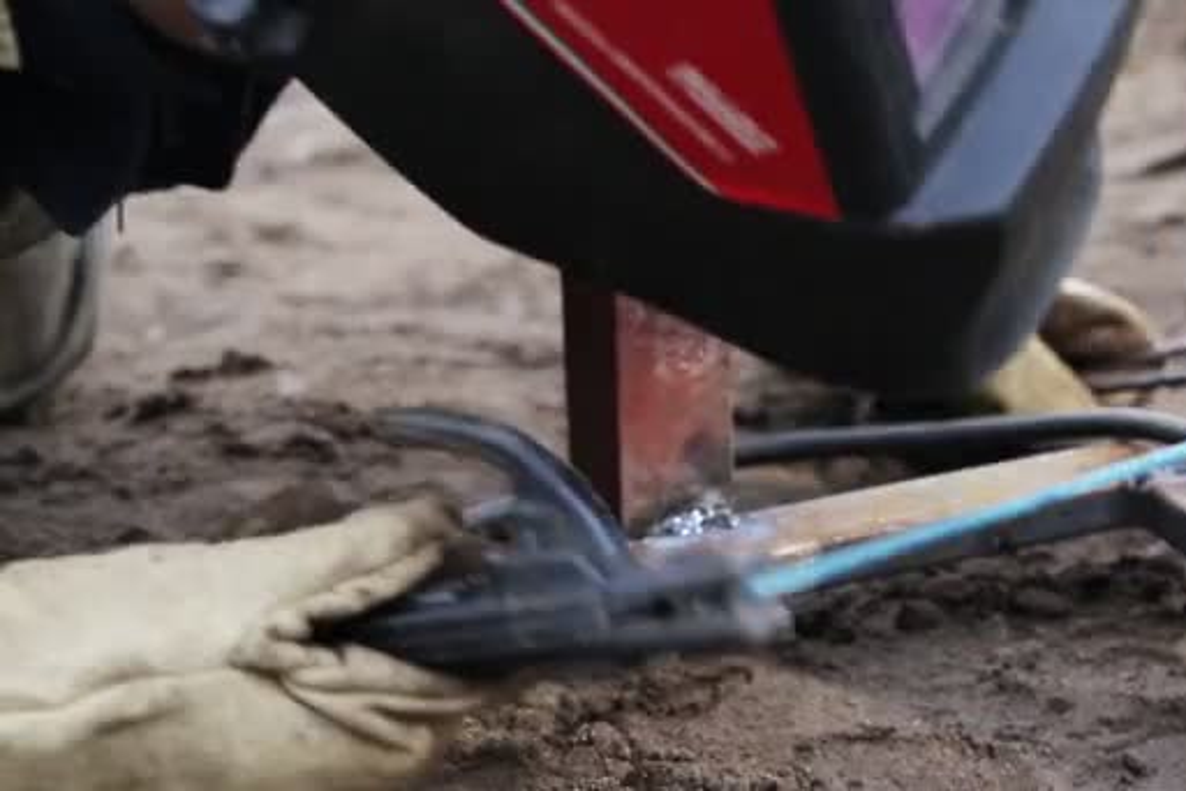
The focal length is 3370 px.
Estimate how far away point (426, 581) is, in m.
1.383
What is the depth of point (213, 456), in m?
1.889
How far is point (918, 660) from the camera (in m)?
1.606
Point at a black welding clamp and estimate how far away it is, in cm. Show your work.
Position in the image: (553, 577)
Endpoints: (331, 627), (789, 627)
Size in the image = 789 − 331 = 458 px
Real size ≈ 18.0 cm
Distance from the camera = focal length × real size / size in the image = 3370 × 18.0 / 458 = 132.4 cm
